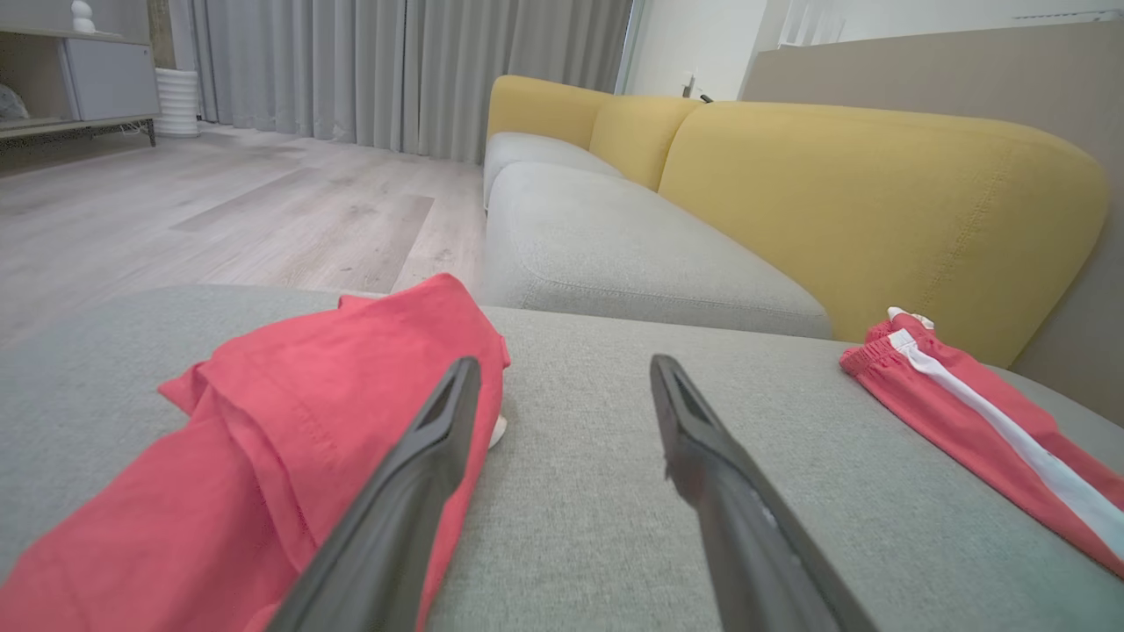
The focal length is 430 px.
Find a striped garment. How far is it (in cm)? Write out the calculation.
Position in the image: (965, 412)
Edge pixels: (976, 475), (1033, 402)
Size in pixels = sqrt((1033 - 976)^2 + (475 - 402)^2) = 93 px
Physical size ≈ 6.2 cm
Distance from the camera = focal length * physical size / size in pixels = 430 * 6.2 / 93 = 28.7 cm
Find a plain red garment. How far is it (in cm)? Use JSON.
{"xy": [290, 412], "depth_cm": 14.8}
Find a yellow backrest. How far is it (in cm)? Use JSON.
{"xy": [879, 220], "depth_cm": 70.9}
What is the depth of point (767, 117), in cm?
106.0
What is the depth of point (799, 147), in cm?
91.1
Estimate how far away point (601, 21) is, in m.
3.078
